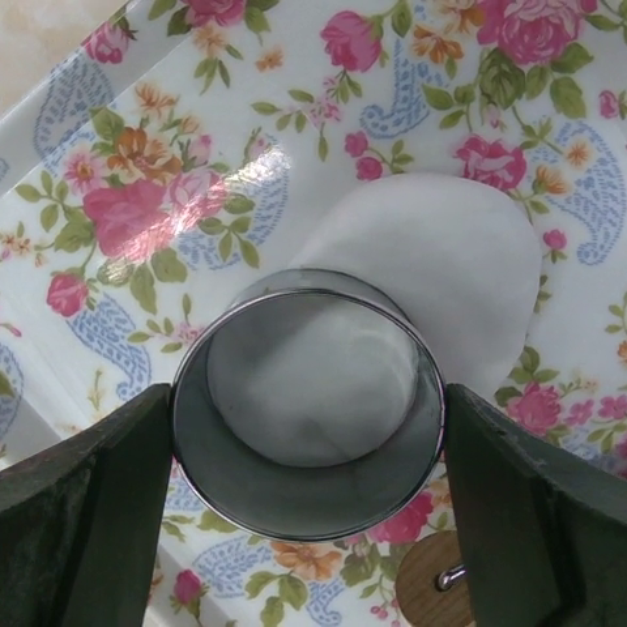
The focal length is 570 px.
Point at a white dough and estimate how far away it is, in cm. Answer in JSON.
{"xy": [312, 359], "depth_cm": 15.6}
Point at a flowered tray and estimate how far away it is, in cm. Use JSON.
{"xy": [144, 190], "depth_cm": 16.1}
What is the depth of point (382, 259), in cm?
15.9
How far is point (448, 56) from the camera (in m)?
0.149
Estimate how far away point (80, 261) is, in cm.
16.7
